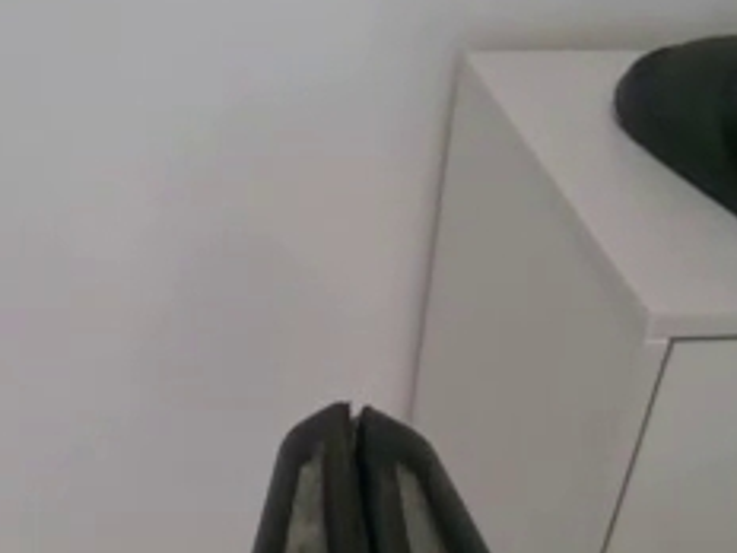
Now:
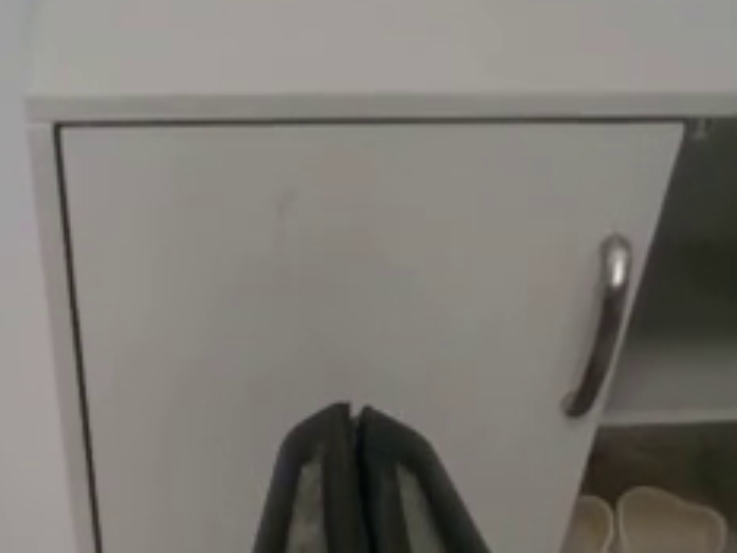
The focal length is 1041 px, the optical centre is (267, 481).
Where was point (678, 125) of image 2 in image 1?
out of view
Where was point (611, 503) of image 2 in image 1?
out of view
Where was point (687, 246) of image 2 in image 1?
out of view
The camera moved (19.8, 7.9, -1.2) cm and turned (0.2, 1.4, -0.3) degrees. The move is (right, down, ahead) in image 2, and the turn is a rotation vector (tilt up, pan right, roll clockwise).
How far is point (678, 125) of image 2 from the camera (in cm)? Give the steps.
In image 1: out of view, so can't triangulate
Estimated depth: about 39.0 cm
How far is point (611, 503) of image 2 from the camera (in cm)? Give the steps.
In image 1: out of view, so can't triangulate
Estimated depth: about 80.1 cm
